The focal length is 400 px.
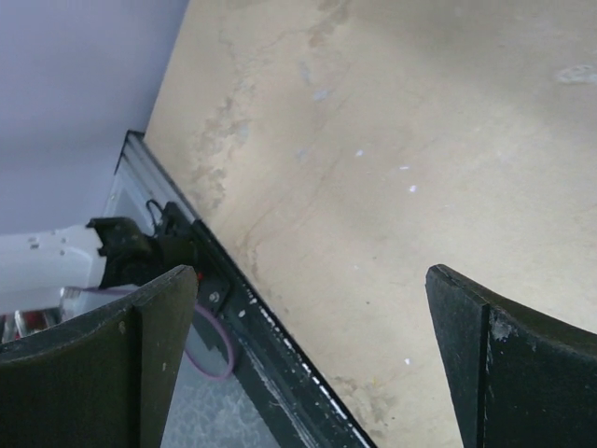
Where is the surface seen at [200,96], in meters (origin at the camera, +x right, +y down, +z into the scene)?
(-0.146, -0.189, 0.606)

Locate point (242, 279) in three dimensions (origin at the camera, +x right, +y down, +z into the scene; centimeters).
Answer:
(-7.5, 7.4, 54.3)

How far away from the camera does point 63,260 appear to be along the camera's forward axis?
0.452 m

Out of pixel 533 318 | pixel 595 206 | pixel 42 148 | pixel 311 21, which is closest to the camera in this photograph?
pixel 533 318

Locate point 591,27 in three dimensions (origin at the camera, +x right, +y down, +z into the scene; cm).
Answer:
(20.9, -14.0, 27.7)

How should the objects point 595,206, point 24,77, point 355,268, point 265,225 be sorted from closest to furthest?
1. point 595,206
2. point 355,268
3. point 265,225
4. point 24,77

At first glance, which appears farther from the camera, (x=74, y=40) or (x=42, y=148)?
(x=42, y=148)

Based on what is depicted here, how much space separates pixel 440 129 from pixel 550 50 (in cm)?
9.9

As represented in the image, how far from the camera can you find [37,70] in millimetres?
600

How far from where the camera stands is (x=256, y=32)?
520 mm

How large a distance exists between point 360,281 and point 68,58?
1.801 ft

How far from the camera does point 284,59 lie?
19.14 inches

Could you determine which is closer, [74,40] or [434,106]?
[434,106]

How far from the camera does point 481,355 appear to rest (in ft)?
0.329

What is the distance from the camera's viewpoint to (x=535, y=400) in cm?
7.6

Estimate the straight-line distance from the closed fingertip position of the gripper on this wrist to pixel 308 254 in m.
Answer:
0.317

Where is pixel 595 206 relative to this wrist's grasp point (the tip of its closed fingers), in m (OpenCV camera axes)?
(0.208, -0.030, 0.128)

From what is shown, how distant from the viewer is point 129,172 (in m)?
0.753

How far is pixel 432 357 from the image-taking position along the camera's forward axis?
0.363m

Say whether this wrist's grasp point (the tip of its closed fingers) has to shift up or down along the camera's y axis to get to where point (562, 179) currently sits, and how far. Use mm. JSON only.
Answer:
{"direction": "up", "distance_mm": 51}

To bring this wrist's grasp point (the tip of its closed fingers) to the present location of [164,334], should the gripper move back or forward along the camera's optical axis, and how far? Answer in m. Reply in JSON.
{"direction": "back", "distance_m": 0.029}

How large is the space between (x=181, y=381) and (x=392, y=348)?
0.394 meters

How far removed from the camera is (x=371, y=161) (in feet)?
1.328

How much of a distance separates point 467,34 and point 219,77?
35.1 cm

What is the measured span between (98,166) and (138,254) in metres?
0.340

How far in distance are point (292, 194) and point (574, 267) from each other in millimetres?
294
